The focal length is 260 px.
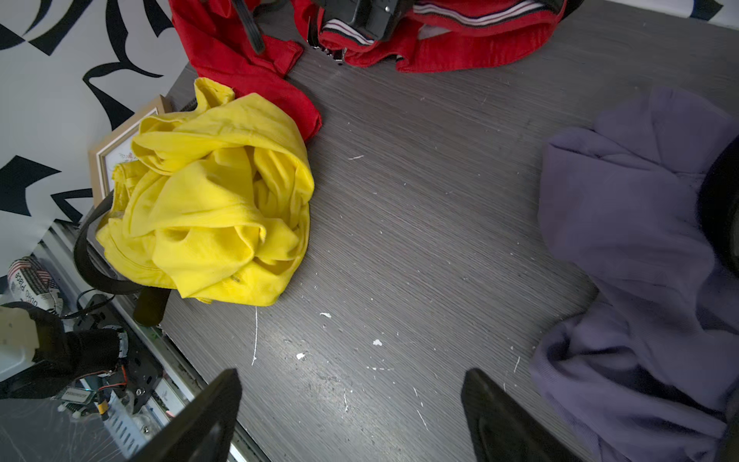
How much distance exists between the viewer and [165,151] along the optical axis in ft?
1.042

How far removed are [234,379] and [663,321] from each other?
0.314 m

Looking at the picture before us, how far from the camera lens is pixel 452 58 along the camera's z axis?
0.346m

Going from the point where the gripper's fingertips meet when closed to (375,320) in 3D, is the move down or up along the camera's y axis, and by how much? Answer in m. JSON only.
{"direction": "down", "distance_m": 0.054}

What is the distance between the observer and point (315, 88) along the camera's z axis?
0.437m

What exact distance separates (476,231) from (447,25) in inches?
8.46

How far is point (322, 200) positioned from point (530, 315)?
0.292 metres

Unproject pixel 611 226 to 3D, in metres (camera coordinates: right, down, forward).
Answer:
(0.232, -0.005, 0.235)

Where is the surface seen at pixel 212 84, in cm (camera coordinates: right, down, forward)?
(-21.5, -20.4, 38.4)

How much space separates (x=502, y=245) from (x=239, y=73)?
0.447 meters

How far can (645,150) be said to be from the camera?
0.244m

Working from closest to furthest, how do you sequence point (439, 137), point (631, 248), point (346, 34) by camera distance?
point (631, 248) → point (346, 34) → point (439, 137)

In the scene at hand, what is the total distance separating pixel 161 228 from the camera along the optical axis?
0.283m

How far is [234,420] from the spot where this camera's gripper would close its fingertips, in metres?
0.042

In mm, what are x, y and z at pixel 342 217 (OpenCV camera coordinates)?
(-21, -20, 370)

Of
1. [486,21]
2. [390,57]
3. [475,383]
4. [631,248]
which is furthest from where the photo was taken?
[390,57]

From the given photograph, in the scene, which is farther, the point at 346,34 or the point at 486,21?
the point at 346,34

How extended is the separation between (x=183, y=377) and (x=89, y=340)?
135mm

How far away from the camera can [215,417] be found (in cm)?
7.0

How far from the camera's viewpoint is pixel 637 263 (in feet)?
0.730

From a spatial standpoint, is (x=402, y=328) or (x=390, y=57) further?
(x=390, y=57)

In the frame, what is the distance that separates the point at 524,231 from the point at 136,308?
0.509 meters

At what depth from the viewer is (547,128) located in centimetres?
32.3

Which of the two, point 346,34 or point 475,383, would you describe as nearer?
point 475,383

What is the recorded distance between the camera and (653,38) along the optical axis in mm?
313

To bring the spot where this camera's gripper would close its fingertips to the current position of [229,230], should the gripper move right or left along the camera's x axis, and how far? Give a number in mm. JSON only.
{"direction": "left", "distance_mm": 138}

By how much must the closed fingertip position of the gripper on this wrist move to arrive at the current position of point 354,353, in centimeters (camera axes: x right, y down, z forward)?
(-0.4, 9.1, 23.0)
